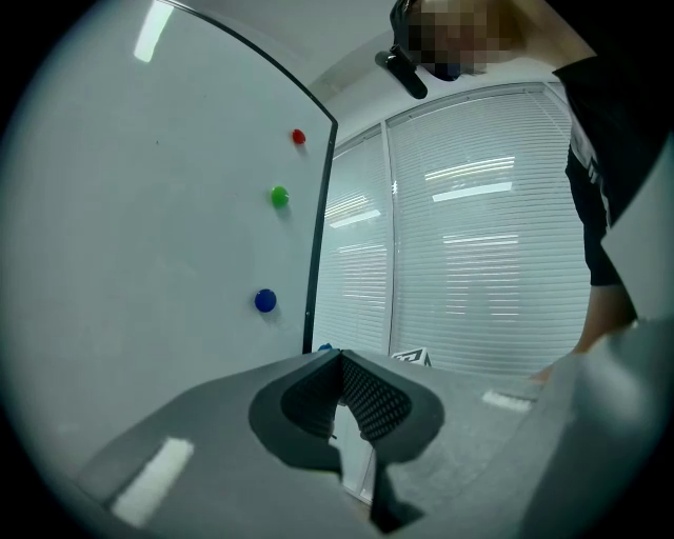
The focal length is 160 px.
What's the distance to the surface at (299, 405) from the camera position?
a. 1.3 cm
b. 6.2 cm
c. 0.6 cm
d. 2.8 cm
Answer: b
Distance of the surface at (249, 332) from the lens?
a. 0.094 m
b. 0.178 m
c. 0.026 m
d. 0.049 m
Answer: b
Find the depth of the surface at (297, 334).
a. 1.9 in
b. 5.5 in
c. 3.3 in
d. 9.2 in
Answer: d
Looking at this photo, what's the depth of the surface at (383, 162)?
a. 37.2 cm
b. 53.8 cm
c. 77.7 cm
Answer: c
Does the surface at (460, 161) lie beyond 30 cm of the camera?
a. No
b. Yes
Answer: b
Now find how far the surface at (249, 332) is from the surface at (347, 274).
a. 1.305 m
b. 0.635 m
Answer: b
